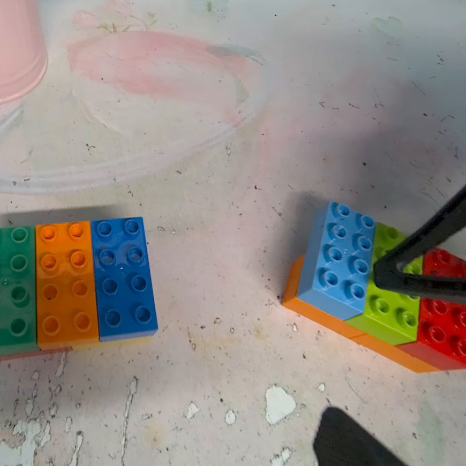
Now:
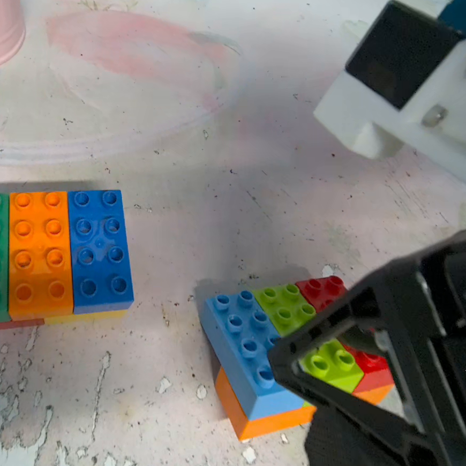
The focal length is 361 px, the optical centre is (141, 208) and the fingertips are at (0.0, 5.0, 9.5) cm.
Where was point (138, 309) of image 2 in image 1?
[164, 333]
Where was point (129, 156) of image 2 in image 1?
[151, 178]
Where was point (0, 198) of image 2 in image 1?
[27, 232]
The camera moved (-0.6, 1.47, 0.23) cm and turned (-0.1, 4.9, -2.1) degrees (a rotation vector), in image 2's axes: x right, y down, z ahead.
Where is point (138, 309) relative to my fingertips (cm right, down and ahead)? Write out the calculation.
Match in image 1: (164, 333)
Lens distortion: small, but non-square pixels can throw off triangulation
Depth by eye ~ 23.0 cm
Right of the camera ~ -0.2 cm
Down from the camera ~ 6.0 cm
From the fingertips = (right, down, depth) - fingertips = (-0.2, 6.0, 23.0) - (0.0, 5.0, 9.5) = (-0.2, 1.0, 13.5) cm
Would the fingertips close on that exact spot? no
